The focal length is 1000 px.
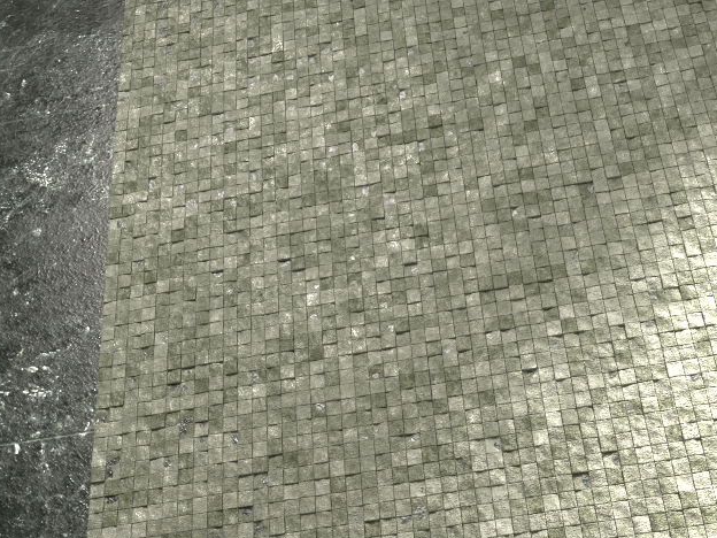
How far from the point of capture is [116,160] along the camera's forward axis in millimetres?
1634

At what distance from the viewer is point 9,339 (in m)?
1.53

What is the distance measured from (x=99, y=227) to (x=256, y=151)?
268mm

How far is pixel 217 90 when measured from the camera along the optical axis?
5.41 ft

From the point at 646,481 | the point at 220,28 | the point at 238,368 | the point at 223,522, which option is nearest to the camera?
the point at 646,481

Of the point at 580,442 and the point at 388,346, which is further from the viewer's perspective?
the point at 388,346

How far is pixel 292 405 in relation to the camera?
4.52ft

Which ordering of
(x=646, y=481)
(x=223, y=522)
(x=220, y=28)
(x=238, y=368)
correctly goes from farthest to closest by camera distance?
(x=220, y=28)
(x=238, y=368)
(x=223, y=522)
(x=646, y=481)

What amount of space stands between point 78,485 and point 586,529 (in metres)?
0.67

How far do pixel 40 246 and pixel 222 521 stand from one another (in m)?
0.54

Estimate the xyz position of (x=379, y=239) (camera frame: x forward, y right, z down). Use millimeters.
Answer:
(1458, 32, -43)

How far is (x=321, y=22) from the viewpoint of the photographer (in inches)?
65.5

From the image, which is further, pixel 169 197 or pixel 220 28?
pixel 220 28

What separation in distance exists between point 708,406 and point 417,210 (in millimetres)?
488

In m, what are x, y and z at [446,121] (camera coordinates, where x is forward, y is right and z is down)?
(1.52, 0.14, -0.23)

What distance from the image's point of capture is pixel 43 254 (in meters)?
1.59

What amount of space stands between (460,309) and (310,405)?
0.78ft

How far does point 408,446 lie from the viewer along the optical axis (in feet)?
4.32

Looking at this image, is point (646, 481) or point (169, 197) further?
point (169, 197)

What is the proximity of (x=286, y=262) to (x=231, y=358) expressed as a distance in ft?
0.52

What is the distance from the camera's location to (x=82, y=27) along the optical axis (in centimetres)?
179

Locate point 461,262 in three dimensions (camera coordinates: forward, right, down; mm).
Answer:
(1410, 146, -9)

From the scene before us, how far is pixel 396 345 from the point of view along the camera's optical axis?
54.4 inches
